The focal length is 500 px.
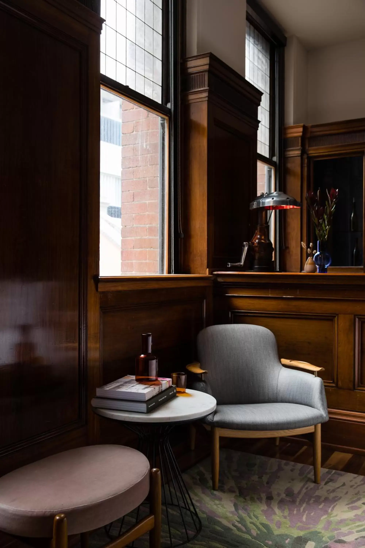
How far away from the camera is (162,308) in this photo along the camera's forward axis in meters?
2.94

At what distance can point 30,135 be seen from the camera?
6.40 feet

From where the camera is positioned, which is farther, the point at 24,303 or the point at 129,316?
the point at 129,316

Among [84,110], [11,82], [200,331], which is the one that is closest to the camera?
[11,82]

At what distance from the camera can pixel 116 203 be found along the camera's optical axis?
2.92m

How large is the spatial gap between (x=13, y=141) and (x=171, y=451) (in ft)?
4.62

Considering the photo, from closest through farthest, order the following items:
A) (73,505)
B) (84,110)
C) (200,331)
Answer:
(73,505) → (84,110) → (200,331)

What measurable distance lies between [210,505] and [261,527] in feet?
0.95

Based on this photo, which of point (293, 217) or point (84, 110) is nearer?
point (84, 110)

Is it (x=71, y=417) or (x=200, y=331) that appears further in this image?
(x=200, y=331)

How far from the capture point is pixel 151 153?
3.28m

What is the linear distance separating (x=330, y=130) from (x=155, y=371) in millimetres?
4158

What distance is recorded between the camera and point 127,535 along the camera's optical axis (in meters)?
1.60

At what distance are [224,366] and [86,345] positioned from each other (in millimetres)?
1046

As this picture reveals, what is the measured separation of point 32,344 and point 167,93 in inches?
84.2

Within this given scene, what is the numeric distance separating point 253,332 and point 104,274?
0.99 meters

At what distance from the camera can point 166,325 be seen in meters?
2.99

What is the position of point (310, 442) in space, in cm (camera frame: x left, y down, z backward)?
(-84, 110, -331)

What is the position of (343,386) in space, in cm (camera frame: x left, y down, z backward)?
(-103, 72, -322)

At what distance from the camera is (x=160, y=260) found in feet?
11.1

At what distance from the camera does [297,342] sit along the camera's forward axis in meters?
3.34

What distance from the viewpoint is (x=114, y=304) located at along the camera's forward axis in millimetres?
2490

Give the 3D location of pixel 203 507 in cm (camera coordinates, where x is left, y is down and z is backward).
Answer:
(-10, 110, -238)
